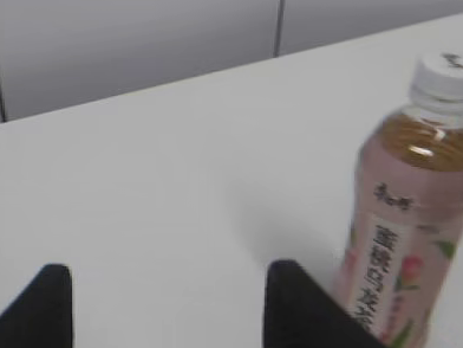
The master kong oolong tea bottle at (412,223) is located 8.7 inches from the end effector's fingertips.
